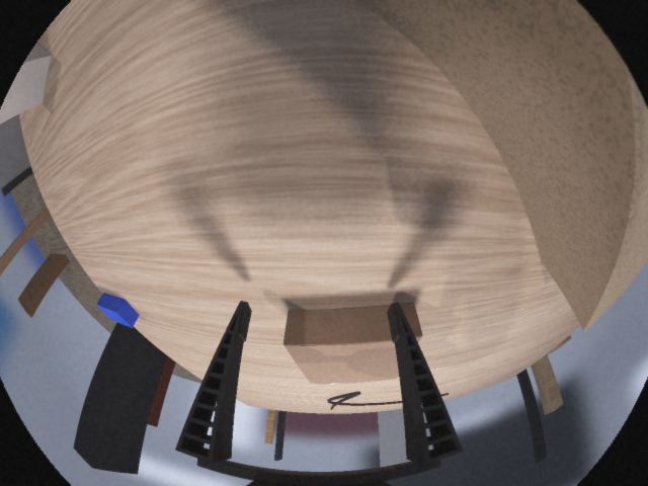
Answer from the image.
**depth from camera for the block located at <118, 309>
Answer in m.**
The depth is 0.161 m.

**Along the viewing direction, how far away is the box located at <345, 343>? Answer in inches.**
It's roughly 5.0 in from the lens.

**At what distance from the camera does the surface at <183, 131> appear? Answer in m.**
Close to 0.074 m.

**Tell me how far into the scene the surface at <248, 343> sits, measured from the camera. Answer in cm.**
20.0 cm or so.

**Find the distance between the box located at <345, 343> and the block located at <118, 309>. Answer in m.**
About 0.249 m, straight-line.

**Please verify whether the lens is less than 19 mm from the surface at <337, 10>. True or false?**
false

